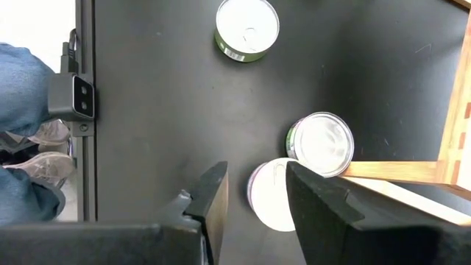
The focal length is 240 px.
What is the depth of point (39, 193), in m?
0.647
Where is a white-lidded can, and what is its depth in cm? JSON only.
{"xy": [319, 137], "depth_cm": 31.0}
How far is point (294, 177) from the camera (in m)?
0.096
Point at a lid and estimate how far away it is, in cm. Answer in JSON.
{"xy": [268, 194], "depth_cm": 27.6}
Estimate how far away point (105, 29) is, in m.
0.316
